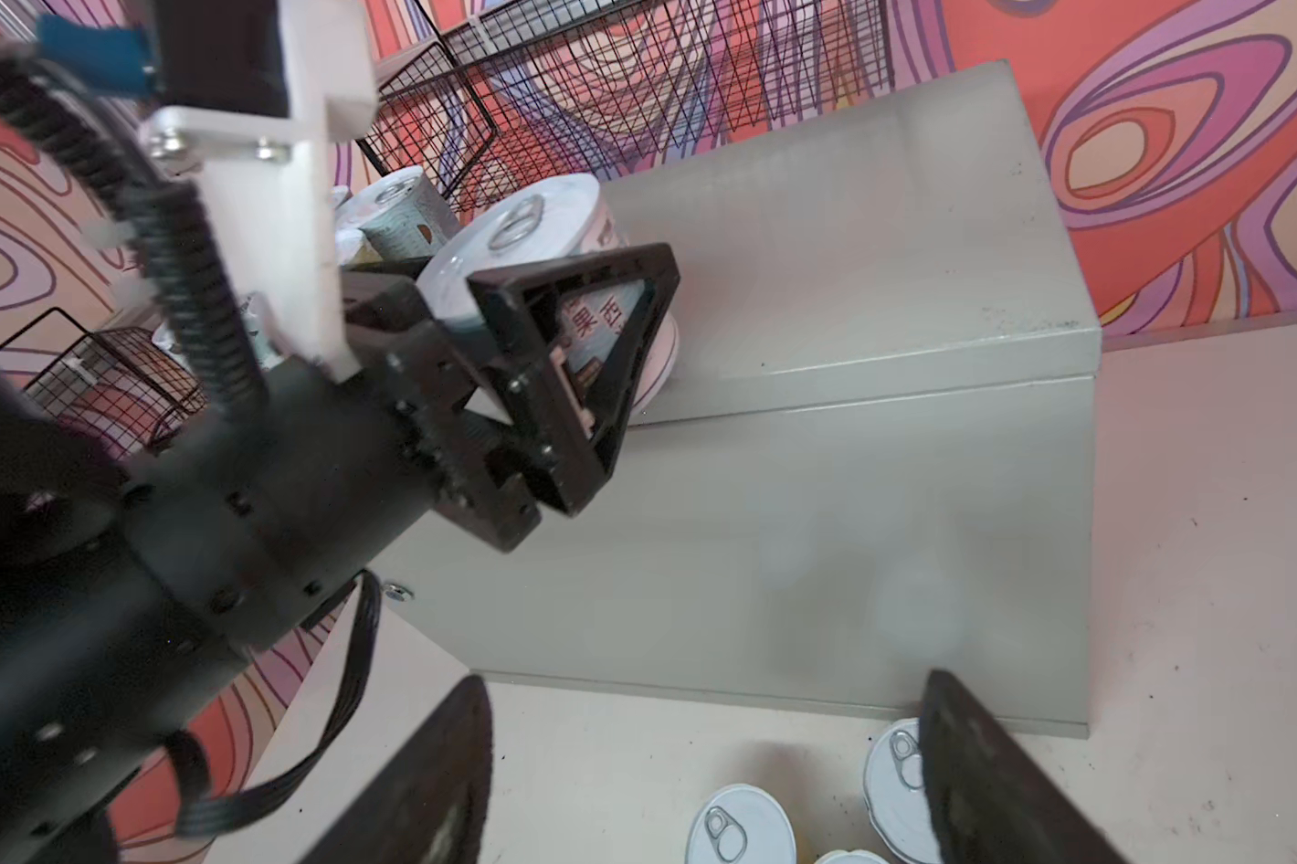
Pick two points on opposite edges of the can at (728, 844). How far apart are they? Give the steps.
Real size ≈ 7.2 cm
Edges: (687, 844), (796, 844)
Apparent size = 796 − 687 = 109 px
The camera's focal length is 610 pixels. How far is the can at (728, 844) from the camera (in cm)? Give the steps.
Depth = focal length × real size / apparent size = 610 × 7.2 / 109 = 40.3 cm
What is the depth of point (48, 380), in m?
0.588
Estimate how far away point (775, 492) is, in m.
0.294
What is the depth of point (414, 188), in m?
0.406
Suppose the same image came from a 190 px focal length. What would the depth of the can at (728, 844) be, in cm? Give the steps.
Depth = focal length × real size / apparent size = 190 × 7.2 / 109 = 12.6 cm
